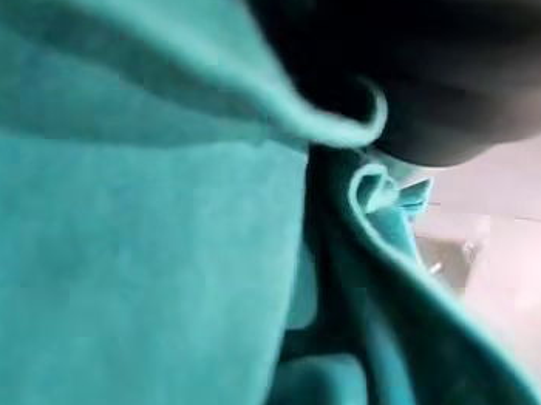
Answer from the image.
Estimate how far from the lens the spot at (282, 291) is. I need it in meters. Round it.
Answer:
About 0.07 m.
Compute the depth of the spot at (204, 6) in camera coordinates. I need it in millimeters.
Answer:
About 62 mm.
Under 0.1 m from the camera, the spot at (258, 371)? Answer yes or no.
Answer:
Yes.
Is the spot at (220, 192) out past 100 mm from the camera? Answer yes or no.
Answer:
No.
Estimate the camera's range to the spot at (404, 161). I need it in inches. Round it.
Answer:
About 4 in.
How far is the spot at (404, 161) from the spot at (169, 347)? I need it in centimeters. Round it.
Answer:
About 6 cm.
